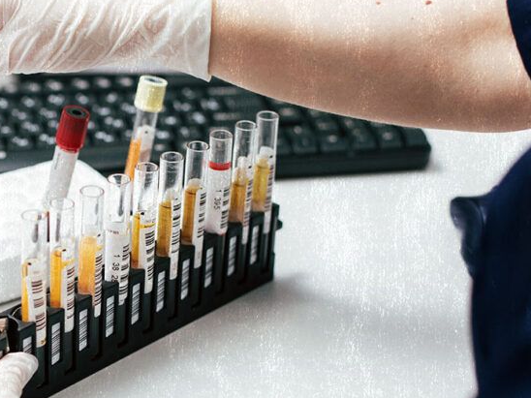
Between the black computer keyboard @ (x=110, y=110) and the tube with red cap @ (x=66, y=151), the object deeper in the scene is the black computer keyboard.
